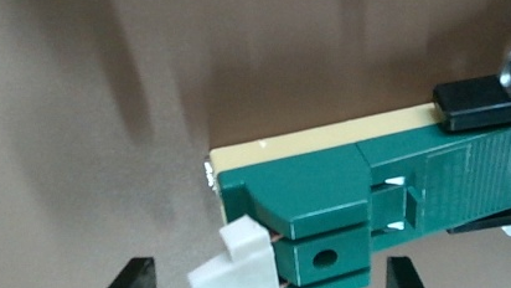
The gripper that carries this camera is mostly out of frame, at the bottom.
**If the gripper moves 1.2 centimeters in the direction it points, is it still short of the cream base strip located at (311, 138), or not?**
Yes

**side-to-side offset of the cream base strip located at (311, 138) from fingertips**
Right: 15 millimeters

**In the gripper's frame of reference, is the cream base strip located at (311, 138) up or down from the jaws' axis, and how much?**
Up: 44 millimeters

